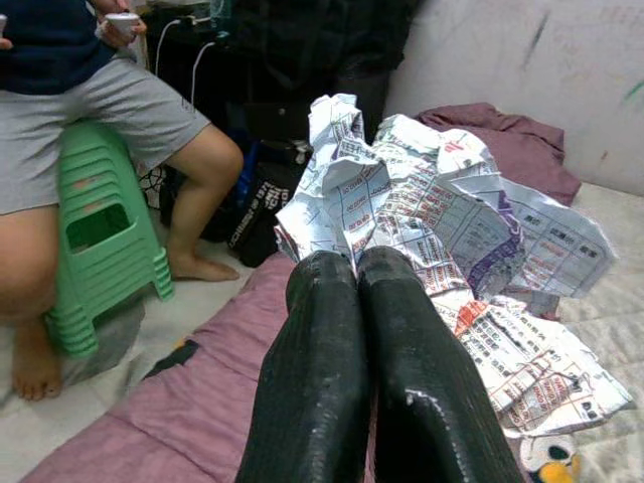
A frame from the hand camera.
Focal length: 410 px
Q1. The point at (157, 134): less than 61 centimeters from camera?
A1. No

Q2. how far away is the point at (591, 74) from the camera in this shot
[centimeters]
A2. 106.3 centimeters

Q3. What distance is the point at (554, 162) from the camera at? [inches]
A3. 41.3 inches

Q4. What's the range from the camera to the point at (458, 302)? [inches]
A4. 4.9 inches

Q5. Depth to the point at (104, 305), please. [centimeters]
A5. 103.0 centimeters

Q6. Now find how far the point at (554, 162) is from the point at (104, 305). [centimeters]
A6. 120.0 centimeters

